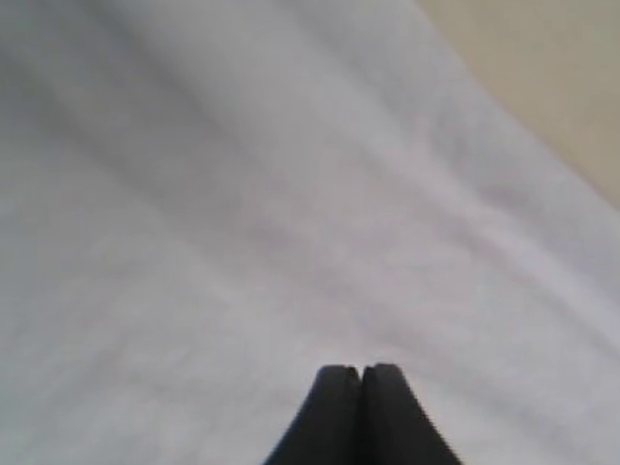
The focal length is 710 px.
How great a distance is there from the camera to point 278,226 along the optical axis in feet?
0.630

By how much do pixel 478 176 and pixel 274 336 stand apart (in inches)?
2.77

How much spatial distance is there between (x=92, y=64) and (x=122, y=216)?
4.6 centimetres

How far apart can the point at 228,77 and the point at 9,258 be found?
0.078 m

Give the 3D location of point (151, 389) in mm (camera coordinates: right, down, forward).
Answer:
(-41, 40, 188)

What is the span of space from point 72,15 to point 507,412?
0.536 ft

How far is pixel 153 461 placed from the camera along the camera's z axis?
183mm

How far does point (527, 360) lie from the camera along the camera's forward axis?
17.8cm

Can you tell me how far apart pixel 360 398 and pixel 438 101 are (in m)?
0.117

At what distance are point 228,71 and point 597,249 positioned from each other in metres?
0.111

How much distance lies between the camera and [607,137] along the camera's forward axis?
0.628 ft

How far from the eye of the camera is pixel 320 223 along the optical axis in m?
0.192

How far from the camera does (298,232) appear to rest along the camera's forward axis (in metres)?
0.192

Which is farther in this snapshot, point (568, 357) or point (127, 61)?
point (127, 61)

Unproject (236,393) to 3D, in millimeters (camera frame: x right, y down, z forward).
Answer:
(-19, 41, 185)

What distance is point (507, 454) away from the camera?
172mm

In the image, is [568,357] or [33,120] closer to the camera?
[568,357]

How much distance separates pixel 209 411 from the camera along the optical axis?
18.4 centimetres

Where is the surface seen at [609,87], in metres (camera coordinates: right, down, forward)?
(0.084, -0.041, 0.195)

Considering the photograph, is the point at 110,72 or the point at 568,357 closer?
the point at 568,357

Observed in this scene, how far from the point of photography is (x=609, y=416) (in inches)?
6.77
